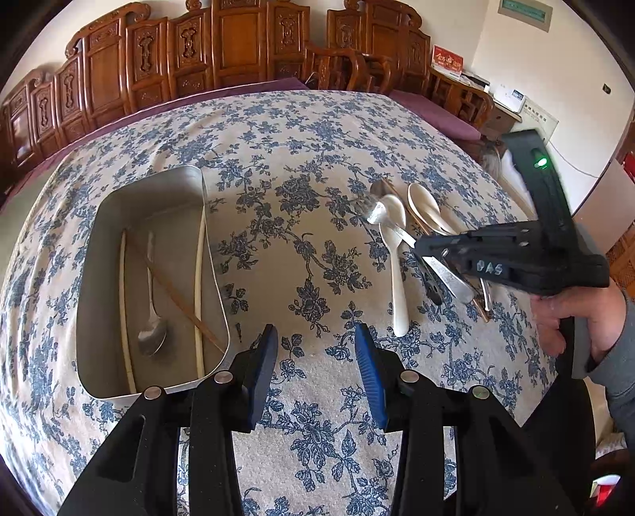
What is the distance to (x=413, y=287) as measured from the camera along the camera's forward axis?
0.221 metres

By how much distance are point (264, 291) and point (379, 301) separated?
100 mm

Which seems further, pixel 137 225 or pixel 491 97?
pixel 491 97

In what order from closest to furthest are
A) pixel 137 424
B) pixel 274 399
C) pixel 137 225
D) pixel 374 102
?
pixel 137 424
pixel 274 399
pixel 137 225
pixel 374 102

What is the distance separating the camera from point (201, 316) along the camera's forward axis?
7.20 inches

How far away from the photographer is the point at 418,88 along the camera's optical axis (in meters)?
1.140

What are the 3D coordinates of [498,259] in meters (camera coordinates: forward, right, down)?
(0.123, 0.114, -0.007)

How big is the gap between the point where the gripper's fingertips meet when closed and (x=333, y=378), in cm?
6.1

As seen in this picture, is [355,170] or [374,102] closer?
[355,170]

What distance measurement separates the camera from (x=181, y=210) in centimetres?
24.1

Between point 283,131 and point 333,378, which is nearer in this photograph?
point 333,378

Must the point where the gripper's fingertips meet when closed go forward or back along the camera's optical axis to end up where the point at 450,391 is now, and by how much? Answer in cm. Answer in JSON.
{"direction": "back", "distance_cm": 6.5}

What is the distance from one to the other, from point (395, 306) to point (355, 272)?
4.8 cm

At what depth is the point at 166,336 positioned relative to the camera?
0.549 ft

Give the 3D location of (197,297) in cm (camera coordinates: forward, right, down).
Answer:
(19.1, -10.3, 2.4)

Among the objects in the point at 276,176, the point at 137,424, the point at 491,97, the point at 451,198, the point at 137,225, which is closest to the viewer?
the point at 137,424

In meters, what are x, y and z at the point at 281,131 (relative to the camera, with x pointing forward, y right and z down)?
(0.369, -0.061, -0.237)

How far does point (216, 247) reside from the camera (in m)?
0.223

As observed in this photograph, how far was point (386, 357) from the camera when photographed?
8.7 centimetres

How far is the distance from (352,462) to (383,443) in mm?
27

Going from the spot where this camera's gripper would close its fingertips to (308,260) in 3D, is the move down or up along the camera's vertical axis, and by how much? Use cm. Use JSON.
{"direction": "up", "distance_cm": 4.4}

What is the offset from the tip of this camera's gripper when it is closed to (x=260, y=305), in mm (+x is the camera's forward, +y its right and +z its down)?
(65, -46, -6)

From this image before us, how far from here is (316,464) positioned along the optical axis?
131mm

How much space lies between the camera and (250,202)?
0.856 feet

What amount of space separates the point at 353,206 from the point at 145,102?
1.242 metres

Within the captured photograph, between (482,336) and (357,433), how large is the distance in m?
0.154

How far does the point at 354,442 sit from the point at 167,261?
0.744 feet
